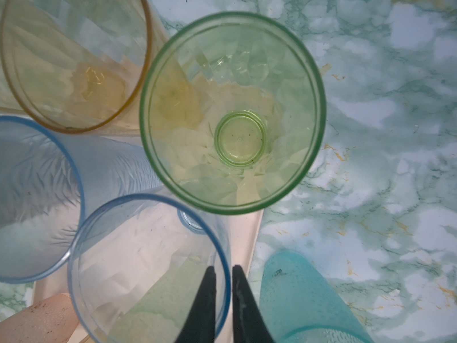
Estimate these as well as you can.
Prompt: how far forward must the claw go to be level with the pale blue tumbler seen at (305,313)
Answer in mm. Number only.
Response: 10

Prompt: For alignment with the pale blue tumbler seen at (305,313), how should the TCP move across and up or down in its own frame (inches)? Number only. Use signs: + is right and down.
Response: [2.2, 1.8]

